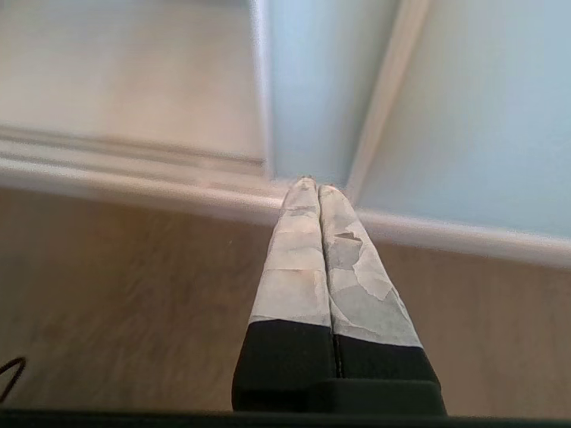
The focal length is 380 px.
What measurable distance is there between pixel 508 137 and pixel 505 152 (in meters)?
0.028

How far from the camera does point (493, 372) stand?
691 mm

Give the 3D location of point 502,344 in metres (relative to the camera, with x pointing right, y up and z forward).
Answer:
(0.404, -0.244, 0.713)

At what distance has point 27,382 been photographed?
2.152 ft

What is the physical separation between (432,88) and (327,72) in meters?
0.118

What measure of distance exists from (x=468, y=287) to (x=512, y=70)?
1.635 feet

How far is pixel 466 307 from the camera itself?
0.741 meters

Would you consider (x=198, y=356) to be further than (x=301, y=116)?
Yes

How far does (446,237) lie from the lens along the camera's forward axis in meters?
0.714

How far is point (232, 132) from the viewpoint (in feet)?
2.633

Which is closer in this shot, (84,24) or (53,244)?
(53,244)

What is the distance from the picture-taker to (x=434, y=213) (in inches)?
25.54

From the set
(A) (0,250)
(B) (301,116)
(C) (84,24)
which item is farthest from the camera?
(C) (84,24)

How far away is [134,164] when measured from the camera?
0.768 m

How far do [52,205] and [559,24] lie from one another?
884 millimetres

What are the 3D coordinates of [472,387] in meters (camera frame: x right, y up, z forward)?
(0.332, -0.309, 0.678)

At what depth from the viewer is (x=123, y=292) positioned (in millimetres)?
730

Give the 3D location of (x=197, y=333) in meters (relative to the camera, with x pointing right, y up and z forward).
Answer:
(-0.162, -0.220, 0.703)

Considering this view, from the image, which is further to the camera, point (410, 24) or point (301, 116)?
point (301, 116)

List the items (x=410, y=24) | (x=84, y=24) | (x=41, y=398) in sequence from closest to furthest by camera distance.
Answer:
(x=410, y=24) → (x=41, y=398) → (x=84, y=24)

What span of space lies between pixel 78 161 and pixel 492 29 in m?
0.746

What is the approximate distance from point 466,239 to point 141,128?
26.98 inches

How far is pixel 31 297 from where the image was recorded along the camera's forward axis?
71.9 cm
